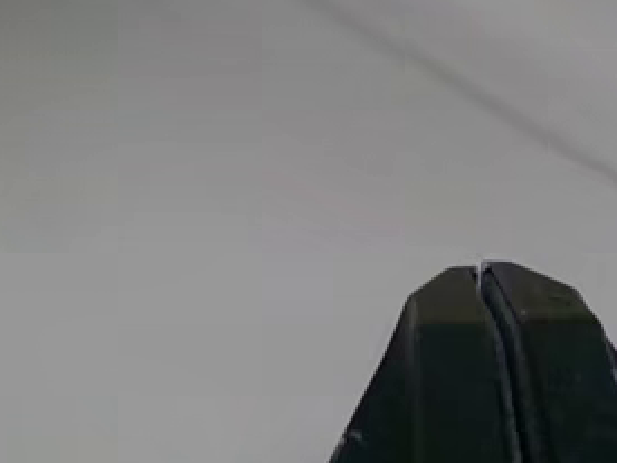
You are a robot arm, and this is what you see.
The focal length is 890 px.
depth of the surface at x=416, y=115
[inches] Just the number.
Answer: 10.4
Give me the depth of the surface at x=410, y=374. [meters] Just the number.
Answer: 0.072
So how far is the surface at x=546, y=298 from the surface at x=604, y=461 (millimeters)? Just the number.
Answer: 19
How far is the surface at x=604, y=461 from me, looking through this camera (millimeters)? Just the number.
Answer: 62
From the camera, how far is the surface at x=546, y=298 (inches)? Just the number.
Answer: 3.1
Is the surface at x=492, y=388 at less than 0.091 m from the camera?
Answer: Yes.
